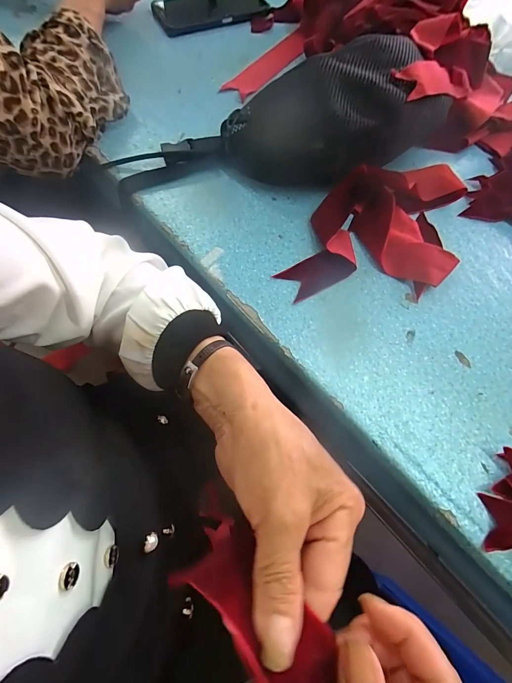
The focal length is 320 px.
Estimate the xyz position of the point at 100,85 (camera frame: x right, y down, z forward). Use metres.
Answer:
(-0.177, -0.291, 0.369)

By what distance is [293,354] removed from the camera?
301 millimetres

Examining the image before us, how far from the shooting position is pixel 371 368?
0.30 m

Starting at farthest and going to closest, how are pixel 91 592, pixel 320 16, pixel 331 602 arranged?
pixel 320 16 > pixel 91 592 > pixel 331 602

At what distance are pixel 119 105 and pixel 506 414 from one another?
0.52 meters

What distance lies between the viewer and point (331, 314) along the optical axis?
318 millimetres

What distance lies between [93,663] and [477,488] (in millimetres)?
321

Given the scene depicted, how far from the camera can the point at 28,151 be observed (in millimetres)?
318

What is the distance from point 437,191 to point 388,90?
0.384 feet

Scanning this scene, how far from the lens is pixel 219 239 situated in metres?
0.34

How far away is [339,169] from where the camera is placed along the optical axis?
0.35 m

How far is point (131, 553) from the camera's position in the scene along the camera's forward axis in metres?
0.28

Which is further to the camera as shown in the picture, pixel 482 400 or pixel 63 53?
pixel 63 53

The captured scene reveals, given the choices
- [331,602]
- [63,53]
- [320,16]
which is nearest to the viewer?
[331,602]

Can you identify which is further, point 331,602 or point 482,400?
point 482,400

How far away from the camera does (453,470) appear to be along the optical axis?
270 millimetres

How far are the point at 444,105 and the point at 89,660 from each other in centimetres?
58.3

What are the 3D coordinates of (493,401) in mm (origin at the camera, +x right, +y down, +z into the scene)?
(216, 55, 295)

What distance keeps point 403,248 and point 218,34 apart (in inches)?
17.57

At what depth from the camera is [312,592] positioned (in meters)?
0.15

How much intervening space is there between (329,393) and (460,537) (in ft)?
0.49

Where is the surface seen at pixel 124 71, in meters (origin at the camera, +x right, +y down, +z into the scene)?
(-0.176, -0.362, 0.436)

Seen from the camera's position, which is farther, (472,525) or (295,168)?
(295,168)
